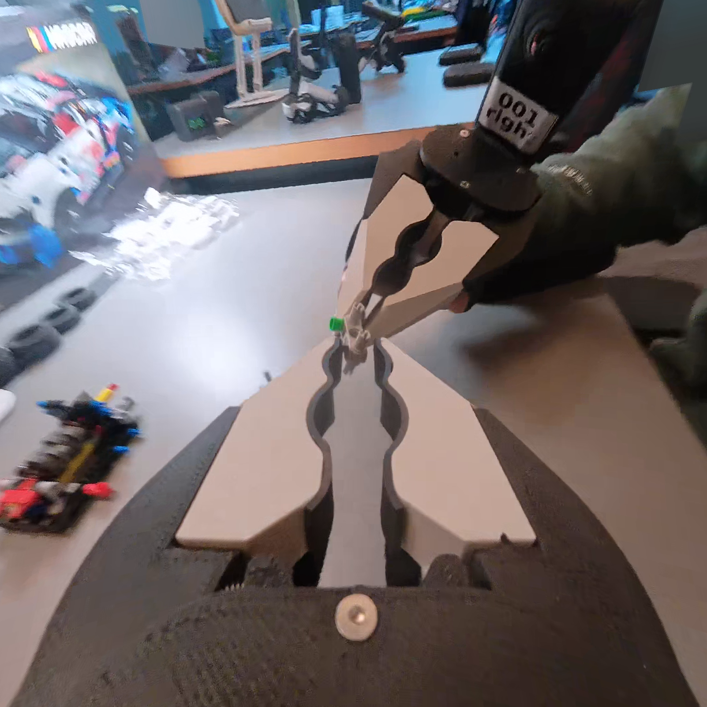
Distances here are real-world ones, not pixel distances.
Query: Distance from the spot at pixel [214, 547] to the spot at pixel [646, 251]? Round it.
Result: Just about 0.59 m.
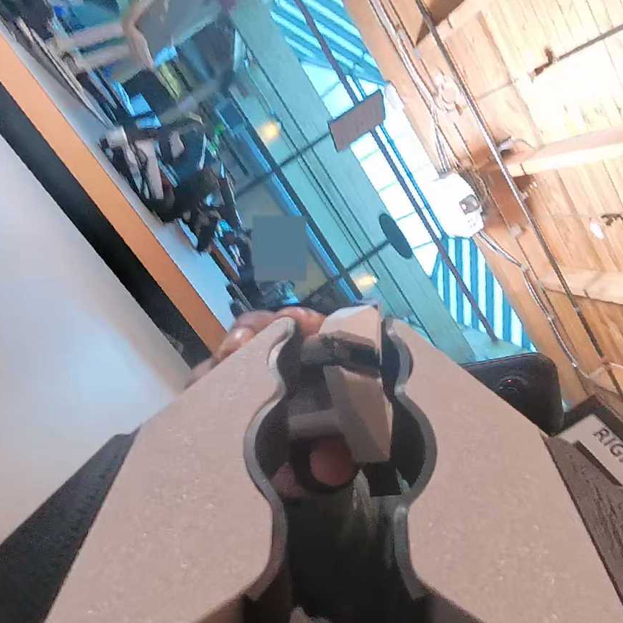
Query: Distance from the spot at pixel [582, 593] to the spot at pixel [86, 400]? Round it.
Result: Just about 0.36 m.
